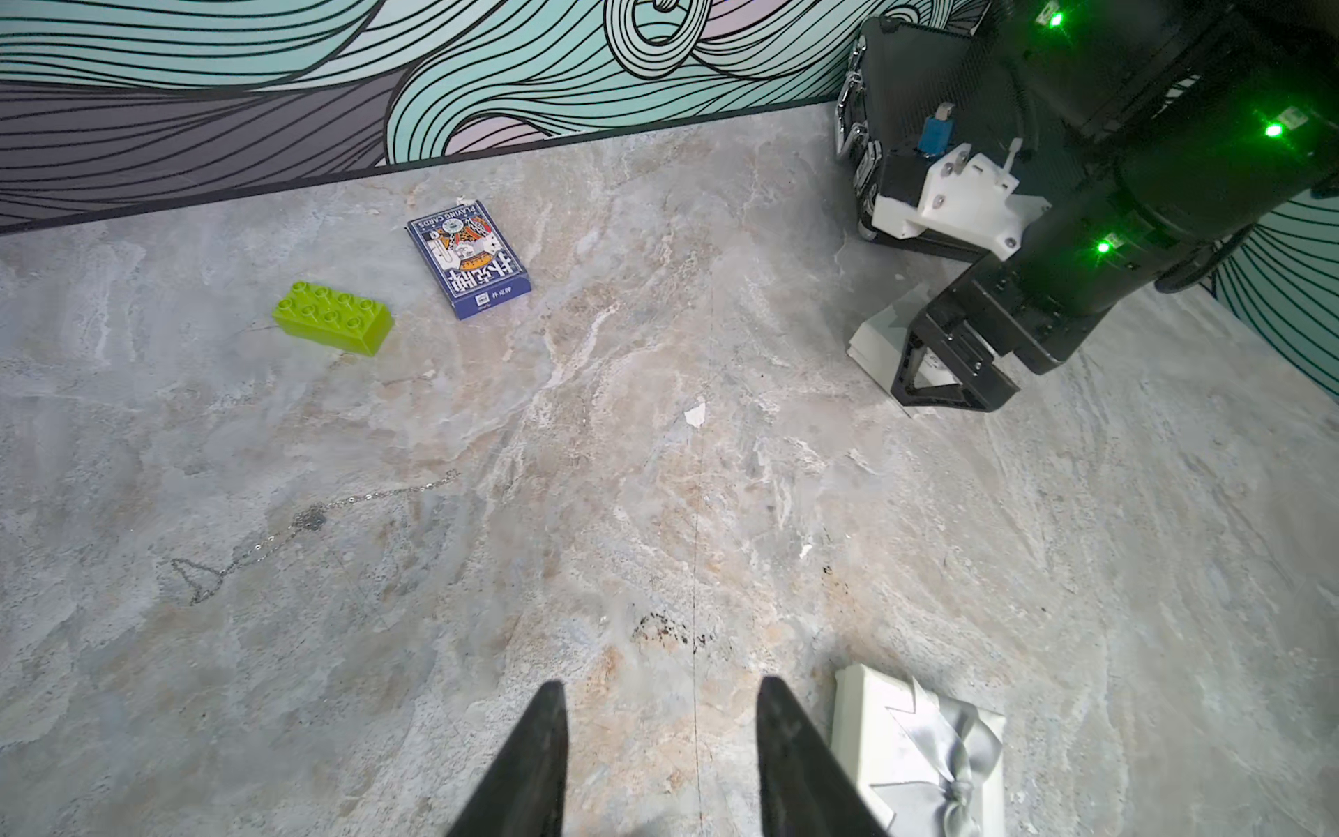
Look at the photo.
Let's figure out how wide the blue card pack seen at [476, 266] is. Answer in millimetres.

58 millimetres.

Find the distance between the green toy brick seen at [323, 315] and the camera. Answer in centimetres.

32 centimetres.

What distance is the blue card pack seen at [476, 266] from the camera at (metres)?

0.36 metres.

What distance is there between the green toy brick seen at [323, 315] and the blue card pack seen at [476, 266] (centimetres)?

11 centimetres.

